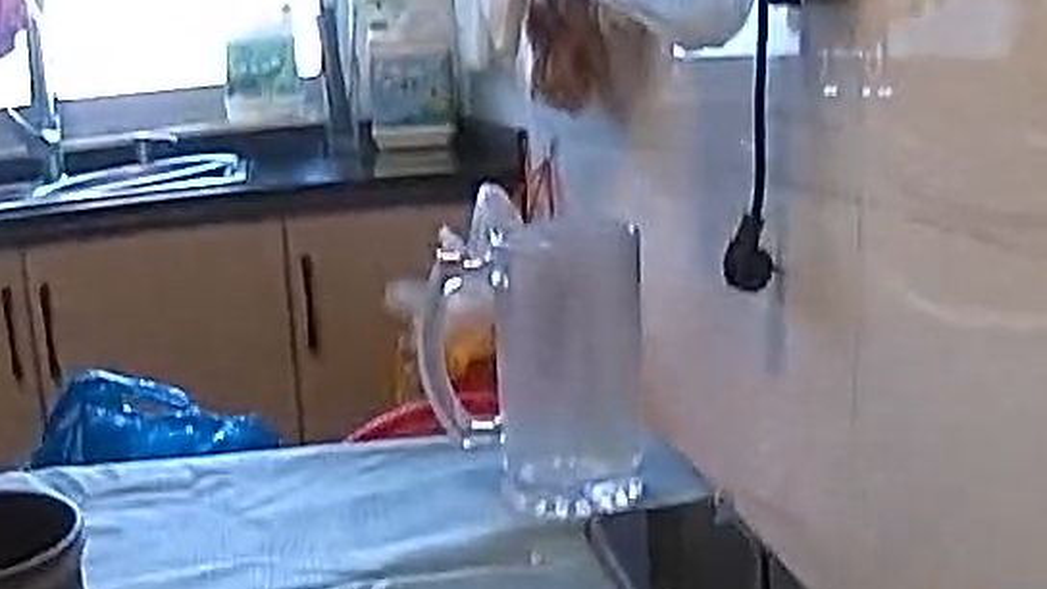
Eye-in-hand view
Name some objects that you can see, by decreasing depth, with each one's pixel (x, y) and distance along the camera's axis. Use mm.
blue plastic bag: [97, 418]; 1073 mm
clear glass pitcher: [566, 291]; 608 mm

